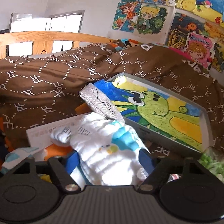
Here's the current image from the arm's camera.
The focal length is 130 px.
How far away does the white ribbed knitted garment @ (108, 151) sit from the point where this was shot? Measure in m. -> 0.155
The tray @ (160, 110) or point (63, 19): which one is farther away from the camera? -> point (63, 19)
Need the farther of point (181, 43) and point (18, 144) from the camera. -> point (181, 43)
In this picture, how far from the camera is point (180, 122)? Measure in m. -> 0.353
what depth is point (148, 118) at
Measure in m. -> 0.340
